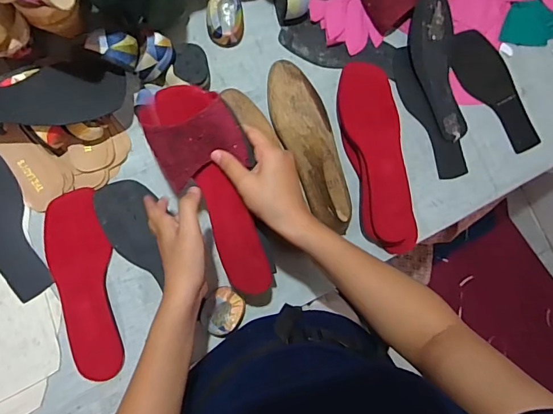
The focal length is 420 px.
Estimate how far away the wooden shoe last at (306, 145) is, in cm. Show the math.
Edges: (274, 62), (348, 226)
Real size ≈ 24.0 cm
Apparent size = √((348 − 274)² + (226 − 62)²) = 180 px
Distance = focal length × real size / apparent size = 420 × 24.0 / 180 = 56.0 cm
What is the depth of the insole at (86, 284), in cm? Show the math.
Edges: (64, 195), (113, 378)
Real size ≈ 24.1 cm
Apparent size = √((113 − 64)² + (378 − 195)²) = 189 px
Distance = focal length × real size / apparent size = 420 × 24.1 / 189 = 53.6 cm
